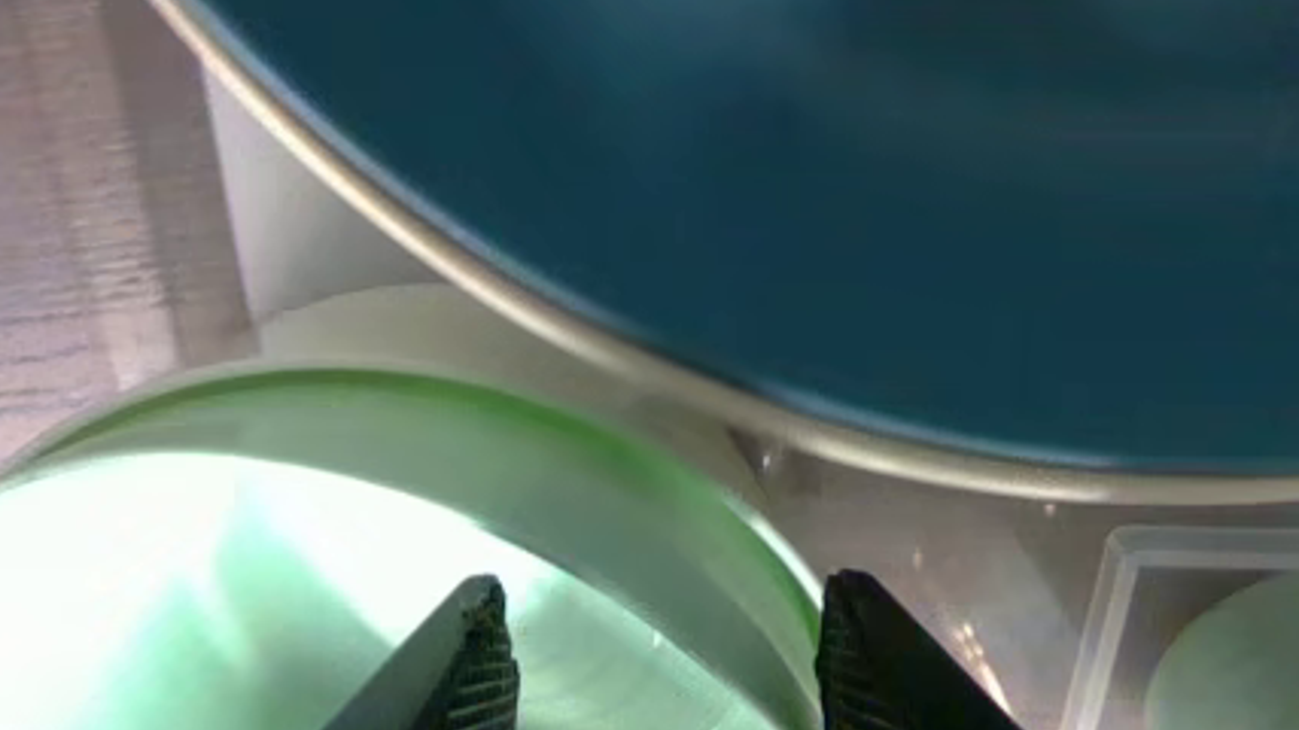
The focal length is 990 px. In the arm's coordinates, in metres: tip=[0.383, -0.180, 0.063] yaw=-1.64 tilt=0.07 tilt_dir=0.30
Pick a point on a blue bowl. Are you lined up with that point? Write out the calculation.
Blue bowl: pixel (1121, 193)
Spot straight below the gripper: (681, 315)
Offset right in the picture: about 0.051 m
Offset up in the picture: about 0.034 m
Picture right, in the arm's axes = (cos(yaw), sin(yaw)) = (cos(-1.64), sin(-1.64)) = (-0.069, -0.998)
Picture up, in the arm's axes = (-sin(yaw), cos(yaw)) = (0.998, -0.069)
Move = offset right * picture right + offset up * picture up = 0.051 * (-0.069, -0.998) + 0.034 * (0.998, -0.069) = (0.030, -0.053) m
Goal = tip + move = (0.383, -0.180) + (0.030, -0.053) = (0.413, -0.233) m
Distance to move = sqrt(0.030^2 + (-0.053)^2) = 0.061 m
Lined up (within 0.02 m)? 0.061 >= 0.02, so no
